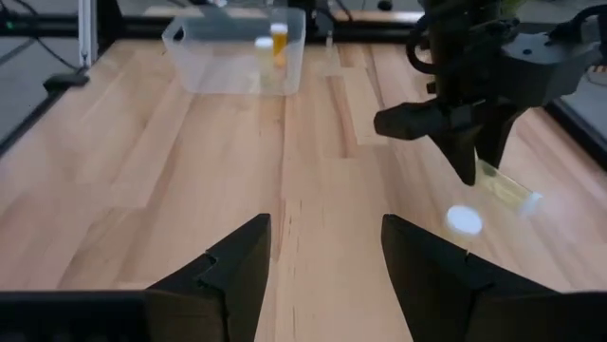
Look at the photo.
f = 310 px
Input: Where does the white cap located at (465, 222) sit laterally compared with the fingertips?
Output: My estimate is 11.5 centimetres right.
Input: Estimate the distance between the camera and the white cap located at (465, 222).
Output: I'd say 23.6 centimetres.
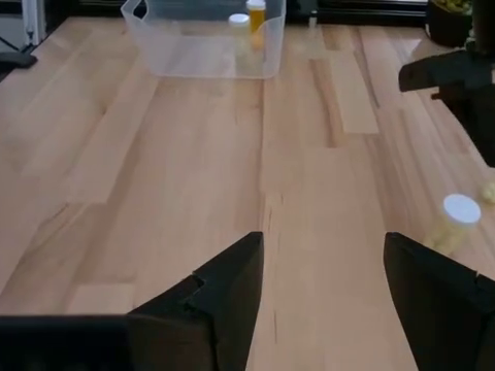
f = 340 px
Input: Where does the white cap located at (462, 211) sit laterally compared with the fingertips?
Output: My estimate is 10.6 centimetres right.
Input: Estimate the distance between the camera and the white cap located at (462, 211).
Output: I'd say 23.4 centimetres.
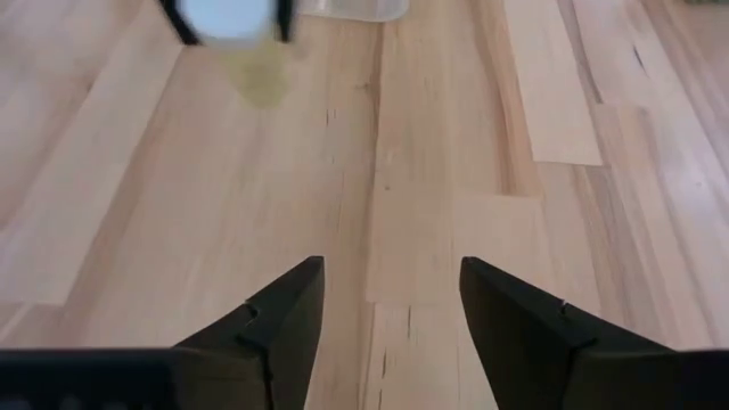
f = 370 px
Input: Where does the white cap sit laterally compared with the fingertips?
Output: My estimate is 4.8 centimetres left.
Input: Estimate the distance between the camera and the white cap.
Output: I'd say 10.3 centimetres.
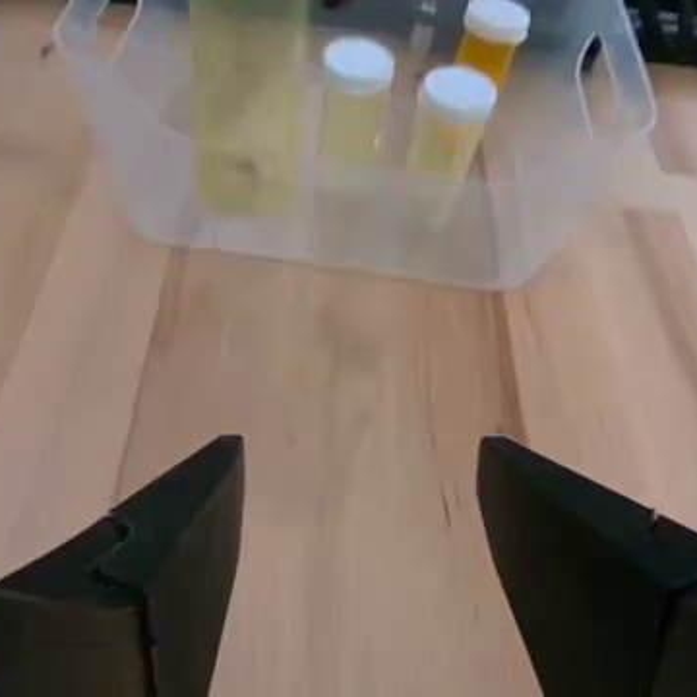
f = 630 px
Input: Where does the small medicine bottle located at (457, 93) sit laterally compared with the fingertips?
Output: My estimate is 4.2 centimetres right.
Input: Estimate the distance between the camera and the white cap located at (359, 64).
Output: I'd say 22.9 centimetres.
